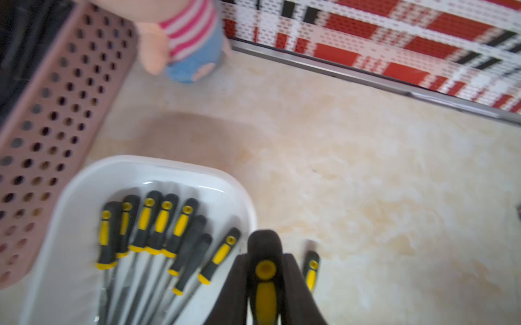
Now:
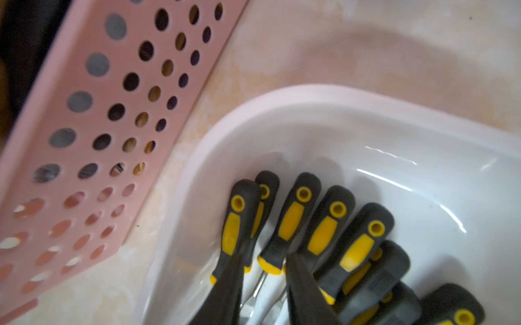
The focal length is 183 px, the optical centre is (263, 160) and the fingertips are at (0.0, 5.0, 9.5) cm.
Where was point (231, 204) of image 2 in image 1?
[102, 216]
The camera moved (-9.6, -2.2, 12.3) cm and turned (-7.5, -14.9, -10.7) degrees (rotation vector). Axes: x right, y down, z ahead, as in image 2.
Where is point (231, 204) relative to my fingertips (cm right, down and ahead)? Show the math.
Same point in image 1: (102, 216)
Lens distortion: small
Without the rotation = (102, 216) rotated by (7.5, 14.9, 10.7) degrees = (170, 163)
Disparity in x = 170 - 231 = -61 px
Pixels from centre = 170 - 263 = -93 px
Depth = (focal length * move right - pixels from centre * move ahead) / disparity = (183 * (-9.6) - (-93) * 12.3) / (-61) = (-1756.8 - (-1143.9)) / (-61) = -612.9 / (-61) = 10.0 cm
Right of the camera ~ -1.8 cm
Down from the camera ~ 2.3 cm
From the fingertips = (right, down, depth) - fingertips = (-1.8, 2.3, 10.0) - (0.0, 5.0, 9.5) = (-1.8, -2.7, 0.5) cm
Between the fingers? no
